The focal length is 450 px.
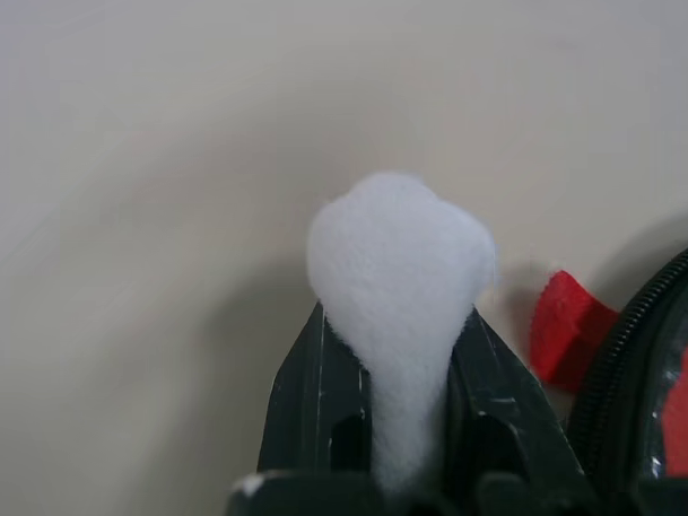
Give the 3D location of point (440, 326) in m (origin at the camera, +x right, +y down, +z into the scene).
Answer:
(0.014, 0.010, 0.066)

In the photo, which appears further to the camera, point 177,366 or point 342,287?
point 177,366

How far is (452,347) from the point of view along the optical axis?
66 millimetres

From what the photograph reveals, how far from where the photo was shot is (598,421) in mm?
93

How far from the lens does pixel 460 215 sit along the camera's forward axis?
0.077 metres

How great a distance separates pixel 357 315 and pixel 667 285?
0.278ft

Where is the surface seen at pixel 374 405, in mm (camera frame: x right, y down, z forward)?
(4, 22, 65)

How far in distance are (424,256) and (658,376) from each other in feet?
0.215

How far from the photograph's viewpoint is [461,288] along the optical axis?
6.9cm

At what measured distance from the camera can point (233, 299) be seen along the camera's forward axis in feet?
0.375

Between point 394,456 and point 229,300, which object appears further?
point 229,300

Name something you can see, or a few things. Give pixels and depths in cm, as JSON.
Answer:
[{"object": "small soft white ball", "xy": [399, 270], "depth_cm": 6.9}]

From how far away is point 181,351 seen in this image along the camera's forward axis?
0.356 ft

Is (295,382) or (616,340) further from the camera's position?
(616,340)

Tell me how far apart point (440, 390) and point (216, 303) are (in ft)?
0.225

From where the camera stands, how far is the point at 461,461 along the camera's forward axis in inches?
2.44

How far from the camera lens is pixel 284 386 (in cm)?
6.3

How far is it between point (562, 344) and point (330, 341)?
0.072 metres
